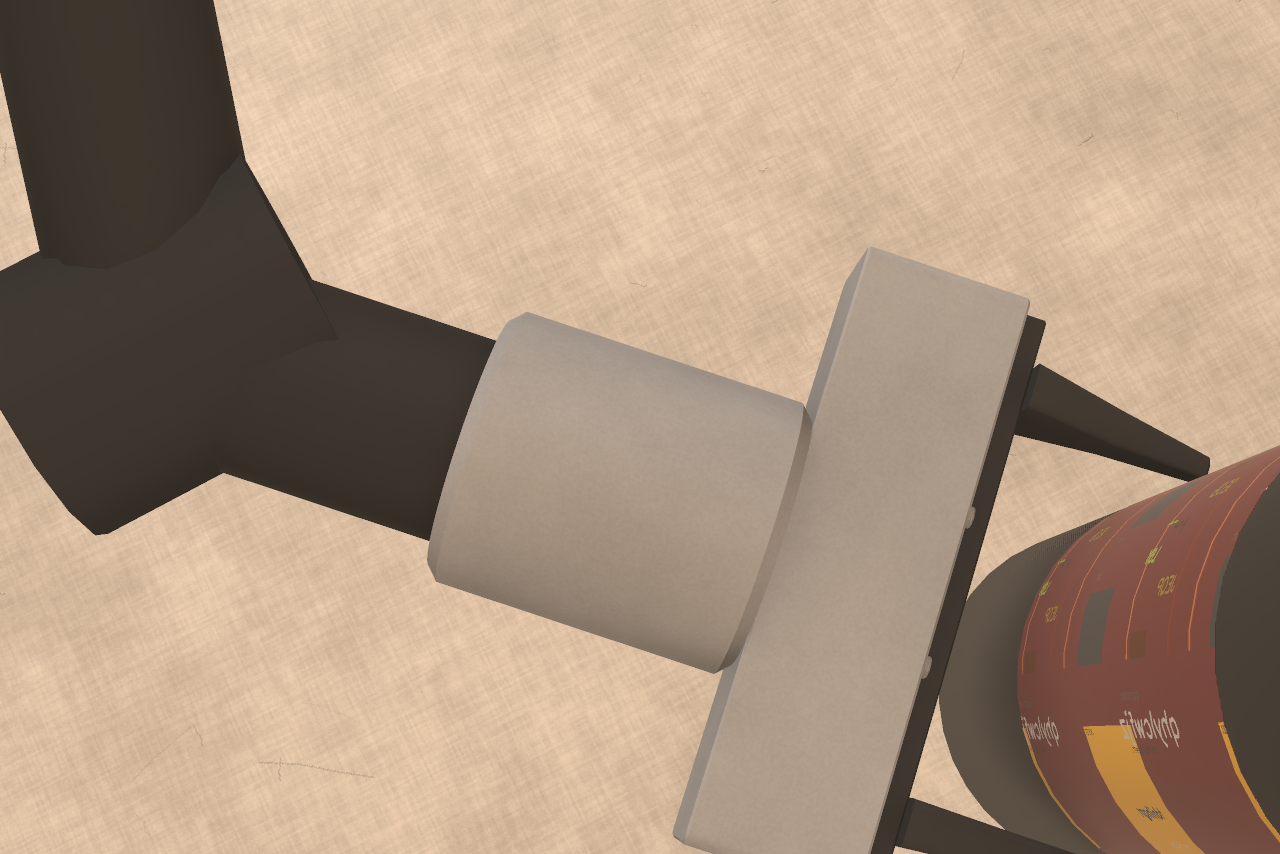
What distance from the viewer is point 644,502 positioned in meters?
0.357

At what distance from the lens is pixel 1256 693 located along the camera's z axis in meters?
0.258

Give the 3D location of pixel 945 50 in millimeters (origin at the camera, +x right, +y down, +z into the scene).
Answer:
(129, -158, 734)

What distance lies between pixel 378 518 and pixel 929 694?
12.5 cm

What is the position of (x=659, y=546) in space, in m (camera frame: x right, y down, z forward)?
(0.004, 0.025, 0.358)

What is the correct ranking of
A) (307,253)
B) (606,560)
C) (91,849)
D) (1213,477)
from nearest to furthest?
(1213,477)
(606,560)
(91,849)
(307,253)

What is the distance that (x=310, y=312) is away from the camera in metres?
0.364

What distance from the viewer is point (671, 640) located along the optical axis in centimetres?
37.0

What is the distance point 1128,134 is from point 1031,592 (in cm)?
38.4

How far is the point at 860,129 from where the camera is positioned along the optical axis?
0.727 metres

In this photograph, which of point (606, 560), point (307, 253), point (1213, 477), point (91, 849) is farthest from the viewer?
point (307, 253)

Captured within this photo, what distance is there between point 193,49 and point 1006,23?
17.89 inches

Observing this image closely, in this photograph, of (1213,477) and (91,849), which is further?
(91,849)

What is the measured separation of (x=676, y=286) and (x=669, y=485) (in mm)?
361

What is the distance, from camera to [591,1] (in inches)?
29.14

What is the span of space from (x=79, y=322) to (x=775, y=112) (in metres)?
0.422

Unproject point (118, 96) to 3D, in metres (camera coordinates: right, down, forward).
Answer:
(-0.107, -0.068, 0.358)

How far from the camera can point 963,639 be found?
445mm

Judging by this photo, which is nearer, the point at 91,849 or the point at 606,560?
the point at 606,560

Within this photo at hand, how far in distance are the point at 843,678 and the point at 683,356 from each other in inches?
13.71

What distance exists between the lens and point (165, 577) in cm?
68.6

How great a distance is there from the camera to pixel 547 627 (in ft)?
2.235
